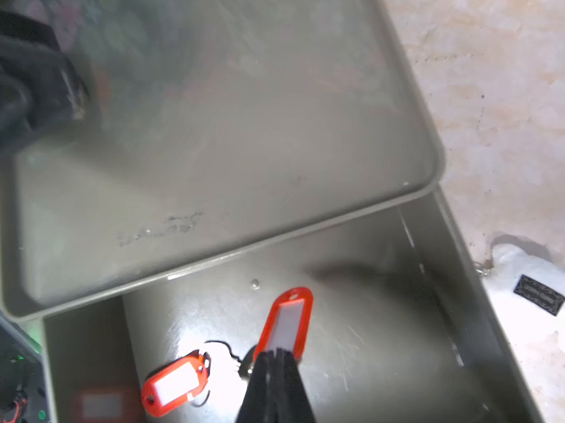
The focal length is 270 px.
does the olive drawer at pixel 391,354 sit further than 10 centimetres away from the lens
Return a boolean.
true

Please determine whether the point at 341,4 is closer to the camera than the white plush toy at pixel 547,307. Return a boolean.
true

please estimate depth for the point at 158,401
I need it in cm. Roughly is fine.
16 centimetres

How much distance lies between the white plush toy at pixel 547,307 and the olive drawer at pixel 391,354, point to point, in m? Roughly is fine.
0.18 metres

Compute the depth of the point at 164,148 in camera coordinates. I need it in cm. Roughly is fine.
12 centimetres

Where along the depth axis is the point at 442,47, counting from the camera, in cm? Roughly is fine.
33 centimetres

